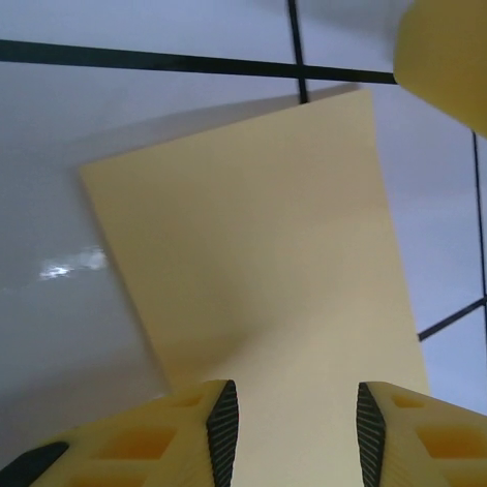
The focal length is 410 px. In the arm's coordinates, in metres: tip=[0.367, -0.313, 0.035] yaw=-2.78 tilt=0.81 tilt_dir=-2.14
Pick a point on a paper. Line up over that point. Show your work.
Paper: pixel (248, 232)
Where the gripper would land: (240, 373)
Offset right in the image ≈ 0.002 m
Offset up in the image ≈ 0.039 m
Image right, in the arm's axes = (cos(yaw), sin(yaw)) = (cos(-2.78), sin(-2.78)) = (-0.935, -0.354)
Image up, in the arm's axes = (-sin(yaw), cos(yaw)) = (0.354, -0.935)
Move = offset right × image right + offset up × image up = 0.002 × (-0.935, -0.354) + 0.039 × (0.354, -0.935) = (0.012, -0.037) m
Target = tip + move = (0.367, -0.313) + (0.012, -0.037) = (0.379, -0.350) m
Distance to move = √(0.012² + (-0.037)²) = 0.039 m
Lined up already (within 0.02 m)? 0.039 ≥ 0.02, so no
